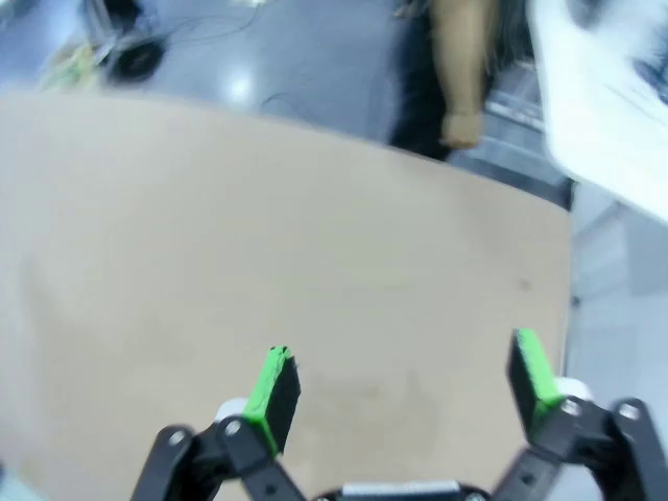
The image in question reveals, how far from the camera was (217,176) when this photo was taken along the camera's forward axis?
1.698ft

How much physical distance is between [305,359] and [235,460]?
0.342 m

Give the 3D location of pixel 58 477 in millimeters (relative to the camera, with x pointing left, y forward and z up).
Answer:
(324, 320, -259)

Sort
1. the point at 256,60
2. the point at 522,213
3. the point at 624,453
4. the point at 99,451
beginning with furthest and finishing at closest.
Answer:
1. the point at 256,60
2. the point at 522,213
3. the point at 99,451
4. the point at 624,453

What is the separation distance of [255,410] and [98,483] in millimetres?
398

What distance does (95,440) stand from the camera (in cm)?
35.1

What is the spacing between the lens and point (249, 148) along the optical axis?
1.781ft

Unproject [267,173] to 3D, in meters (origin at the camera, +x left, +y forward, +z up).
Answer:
(0.086, 0.524, 0.125)

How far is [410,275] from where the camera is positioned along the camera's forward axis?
0.467m

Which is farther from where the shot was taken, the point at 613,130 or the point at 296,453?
the point at 613,130

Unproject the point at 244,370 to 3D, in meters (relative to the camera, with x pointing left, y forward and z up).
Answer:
(0.093, 0.406, -0.120)

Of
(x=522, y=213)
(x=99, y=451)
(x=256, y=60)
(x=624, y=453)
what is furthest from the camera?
(x=256, y=60)

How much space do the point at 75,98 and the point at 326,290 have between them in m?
0.637

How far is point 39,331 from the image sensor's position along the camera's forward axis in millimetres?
401

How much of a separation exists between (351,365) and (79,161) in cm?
53.5

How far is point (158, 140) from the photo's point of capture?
1.791 feet

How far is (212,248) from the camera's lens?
468 millimetres

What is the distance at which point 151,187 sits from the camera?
506 mm

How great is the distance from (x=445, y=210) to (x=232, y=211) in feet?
0.959

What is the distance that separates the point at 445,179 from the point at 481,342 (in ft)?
0.804

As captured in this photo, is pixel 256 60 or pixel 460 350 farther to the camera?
pixel 256 60

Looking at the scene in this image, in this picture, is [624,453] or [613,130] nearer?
[624,453]

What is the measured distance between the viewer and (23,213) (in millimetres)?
479
